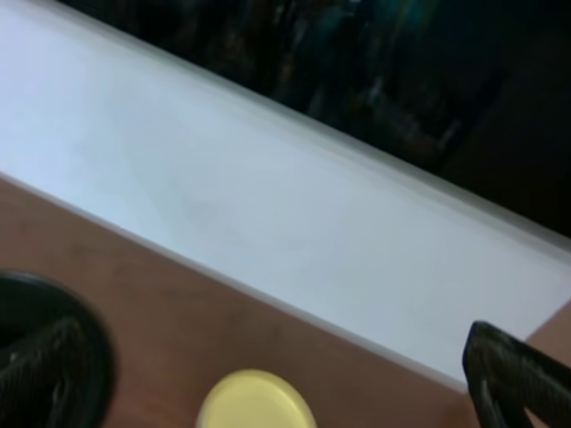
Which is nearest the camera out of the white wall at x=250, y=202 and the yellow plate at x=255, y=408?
the yellow plate
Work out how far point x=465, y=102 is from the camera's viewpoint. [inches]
25.6 in
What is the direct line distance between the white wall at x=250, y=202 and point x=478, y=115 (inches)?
16.8 in
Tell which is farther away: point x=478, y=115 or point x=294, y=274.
point x=294, y=274
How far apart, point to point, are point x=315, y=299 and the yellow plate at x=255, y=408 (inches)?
10.9 in
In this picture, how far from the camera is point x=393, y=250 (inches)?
29.6 in
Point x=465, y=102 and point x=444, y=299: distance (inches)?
15.0 in
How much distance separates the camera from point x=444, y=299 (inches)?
31.0 in
